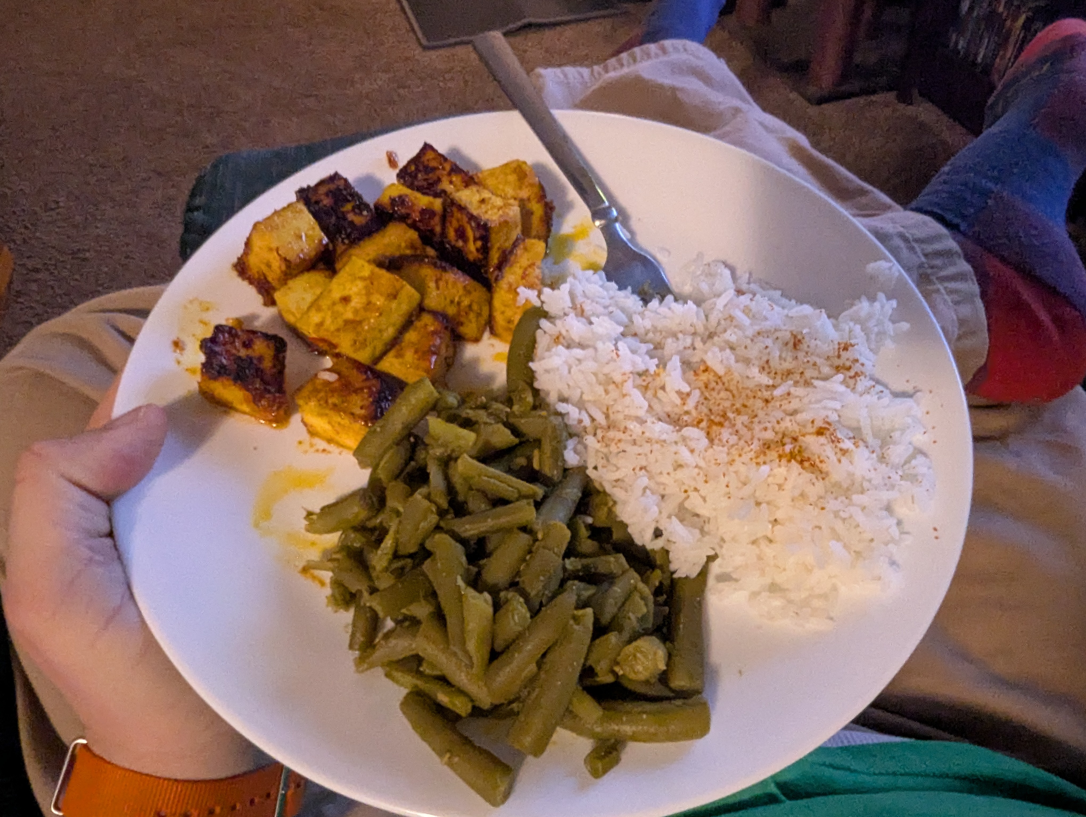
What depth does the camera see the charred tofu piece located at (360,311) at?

about 35.3 cm

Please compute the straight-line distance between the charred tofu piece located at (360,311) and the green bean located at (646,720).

about 15.9 cm

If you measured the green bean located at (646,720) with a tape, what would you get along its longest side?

about 4.0 cm

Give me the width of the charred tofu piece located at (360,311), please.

about 3.1 cm

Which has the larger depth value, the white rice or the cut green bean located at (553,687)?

the white rice

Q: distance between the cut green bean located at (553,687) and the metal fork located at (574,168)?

about 18.8 cm

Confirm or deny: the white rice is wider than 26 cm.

no

